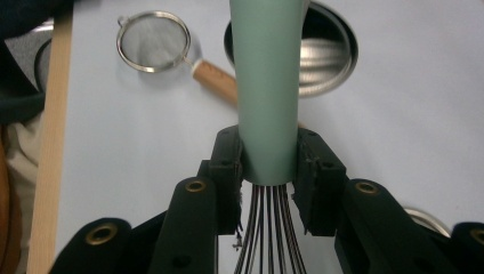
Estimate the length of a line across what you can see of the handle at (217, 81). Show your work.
Physical size ≈ 2.1 cm
Opposite edges: (212, 90), (224, 71)
Apparent size = √((224 − 212)² + (90 − 71)²) = 22 px
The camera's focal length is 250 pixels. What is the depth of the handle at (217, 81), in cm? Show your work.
Distance = focal length × physical size ÷ apparent size = 250 × 2.1 ÷ 22 = 23.9 cm
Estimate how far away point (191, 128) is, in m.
0.233
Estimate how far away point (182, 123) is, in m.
0.235
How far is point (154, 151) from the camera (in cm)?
22.4
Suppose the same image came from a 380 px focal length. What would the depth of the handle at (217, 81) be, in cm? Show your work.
Distance = focal length × physical size ÷ apparent size = 380 × 2.1 ÷ 22 = 36.3 cm
